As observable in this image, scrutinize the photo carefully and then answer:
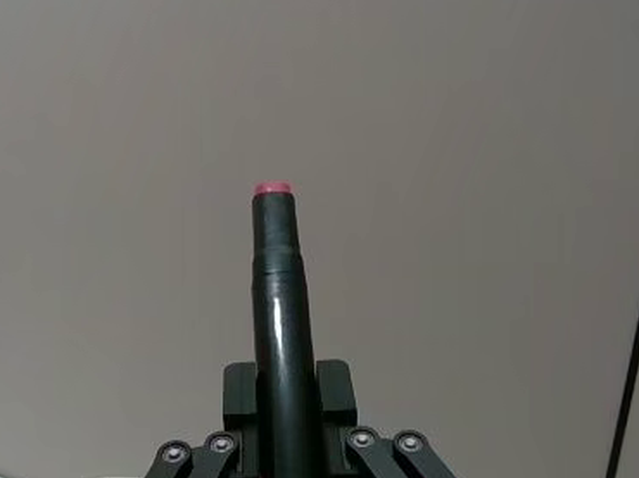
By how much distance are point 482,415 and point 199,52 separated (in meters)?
0.238

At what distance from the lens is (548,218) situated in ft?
1.048

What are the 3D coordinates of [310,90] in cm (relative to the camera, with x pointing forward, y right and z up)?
(34.2, -0.5, 7.6)

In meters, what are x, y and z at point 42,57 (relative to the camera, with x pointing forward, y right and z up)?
(0.392, -0.167, 0.109)

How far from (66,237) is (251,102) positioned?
15.5 centimetres

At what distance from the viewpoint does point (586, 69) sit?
299 millimetres

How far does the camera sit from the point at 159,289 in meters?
0.403

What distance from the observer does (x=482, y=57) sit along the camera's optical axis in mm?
311

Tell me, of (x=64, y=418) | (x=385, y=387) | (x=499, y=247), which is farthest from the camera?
(x=64, y=418)

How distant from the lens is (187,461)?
0.136m

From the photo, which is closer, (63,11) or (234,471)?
(234,471)

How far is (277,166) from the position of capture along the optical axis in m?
0.359

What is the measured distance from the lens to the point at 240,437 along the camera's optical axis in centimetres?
14.7

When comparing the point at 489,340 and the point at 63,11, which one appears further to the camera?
the point at 63,11

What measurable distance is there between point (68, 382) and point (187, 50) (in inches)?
9.21

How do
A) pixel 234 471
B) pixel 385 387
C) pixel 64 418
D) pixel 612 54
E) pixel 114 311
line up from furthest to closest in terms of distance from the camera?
pixel 64 418 → pixel 114 311 → pixel 385 387 → pixel 612 54 → pixel 234 471

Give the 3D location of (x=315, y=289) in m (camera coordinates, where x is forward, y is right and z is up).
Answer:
(0.368, -0.003, -0.026)

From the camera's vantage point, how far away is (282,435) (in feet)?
0.485

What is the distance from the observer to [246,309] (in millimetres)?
386

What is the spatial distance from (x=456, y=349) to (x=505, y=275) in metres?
0.046

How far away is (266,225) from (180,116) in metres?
0.219

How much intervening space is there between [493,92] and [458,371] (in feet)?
0.457
